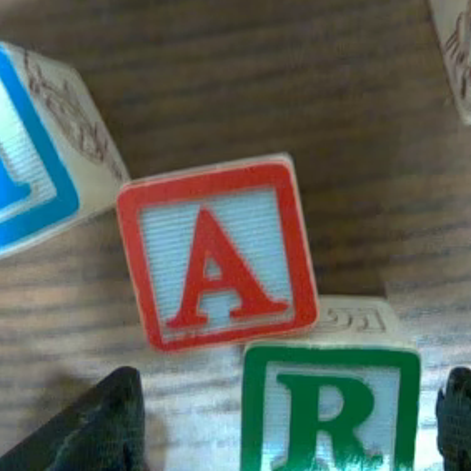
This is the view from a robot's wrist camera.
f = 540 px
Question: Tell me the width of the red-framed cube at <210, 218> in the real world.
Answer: Approx. 29 mm.

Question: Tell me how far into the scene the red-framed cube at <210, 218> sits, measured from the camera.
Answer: Approx. 87 mm.

